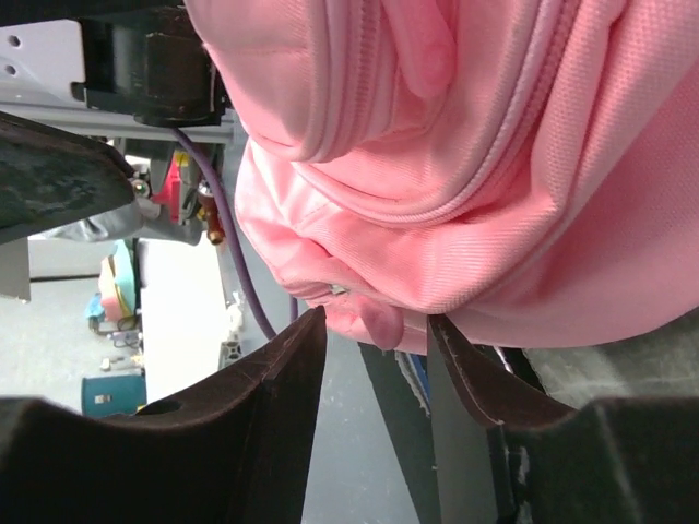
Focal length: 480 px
[request] Estimate the true distance between the spot at pixel (118, 81) and the spot at pixel (622, 83).
[reply] Best guess: 12.1 inches.
[request] Give me the range from the camera to the spot at pixel (552, 231).
[reply] Approximately 3.6 inches.
[request] Looking at this photo, what's the depth of the spot at pixel (412, 238)?
[reply] Maybe 5.1 inches.
[request] What is the depth value of the spot at pixel (622, 83)?
[reply] Somewhere near 2.8 inches.
